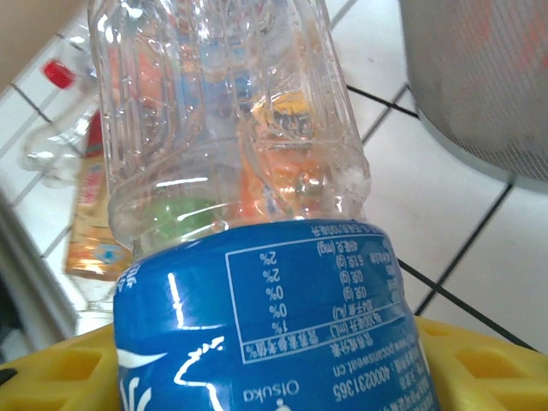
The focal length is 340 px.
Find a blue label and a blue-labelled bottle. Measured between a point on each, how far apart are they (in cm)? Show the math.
Blue label: pixel (275, 316), depth ≈ 5.1 cm
Blue-labelled bottle: pixel (259, 300), depth ≈ 5.2 cm
Difference across the image ≈ 0.3 cm
Depth difference = 5.2 - 5.1 = 0.1 cm
Total distance = √(difference across the image² + depth difference²) = √(0.3² + 0.1²) = 0.3 cm
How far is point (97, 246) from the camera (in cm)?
23.2
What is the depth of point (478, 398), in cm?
5.6
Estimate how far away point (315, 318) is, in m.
0.052
